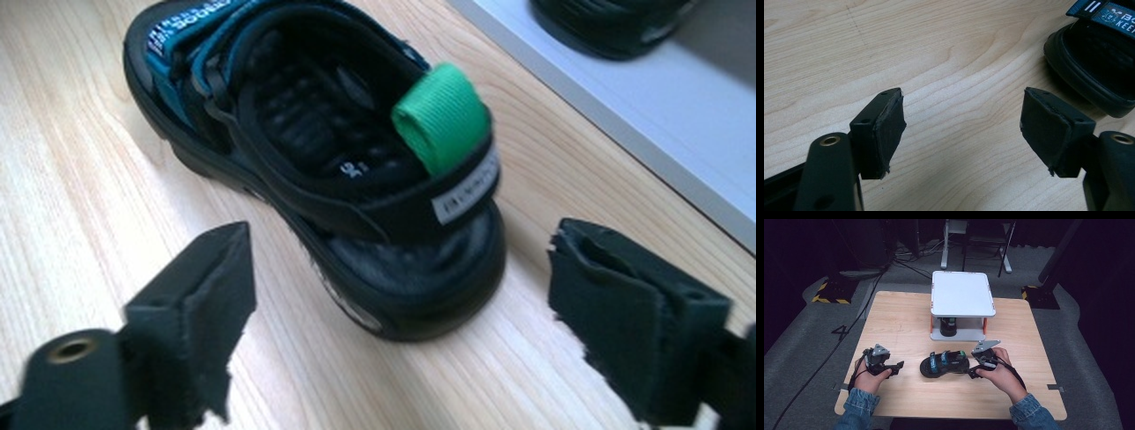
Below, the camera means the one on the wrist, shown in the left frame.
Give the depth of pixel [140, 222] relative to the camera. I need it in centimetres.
That's 18.1 cm.

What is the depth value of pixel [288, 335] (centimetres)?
The camera is 16.1 cm from pixel [288, 335].

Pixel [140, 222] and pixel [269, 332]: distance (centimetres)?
My estimate is 7.8 cm.

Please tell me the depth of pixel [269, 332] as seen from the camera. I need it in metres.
Approximately 0.162 m.

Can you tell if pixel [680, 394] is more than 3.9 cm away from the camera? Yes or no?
yes

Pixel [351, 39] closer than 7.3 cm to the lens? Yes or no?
no

